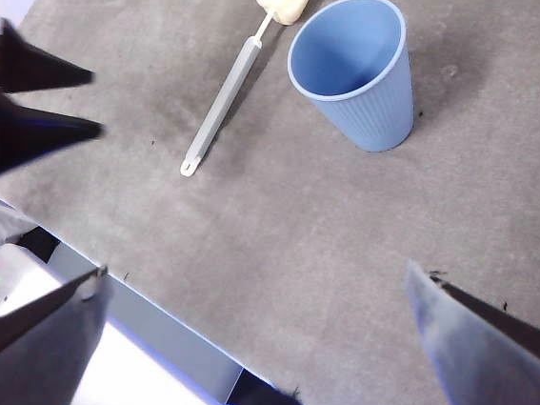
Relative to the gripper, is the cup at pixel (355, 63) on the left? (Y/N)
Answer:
N
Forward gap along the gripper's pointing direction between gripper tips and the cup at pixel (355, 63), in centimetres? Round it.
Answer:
It's 25 centimetres.
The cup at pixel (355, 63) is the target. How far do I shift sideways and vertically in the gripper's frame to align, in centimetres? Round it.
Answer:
Move 8 centimetres right and 5 centimetres up.
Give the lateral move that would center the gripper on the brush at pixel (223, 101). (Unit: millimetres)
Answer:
It comes to 43 millimetres left.
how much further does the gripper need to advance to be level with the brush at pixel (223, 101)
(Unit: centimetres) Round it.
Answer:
Approx. 36 centimetres.
